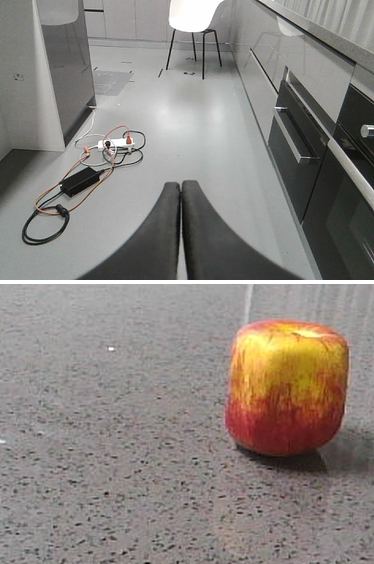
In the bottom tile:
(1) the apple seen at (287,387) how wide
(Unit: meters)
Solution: Around 0.060m.
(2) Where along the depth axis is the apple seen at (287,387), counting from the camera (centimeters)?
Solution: Around 36.2cm.
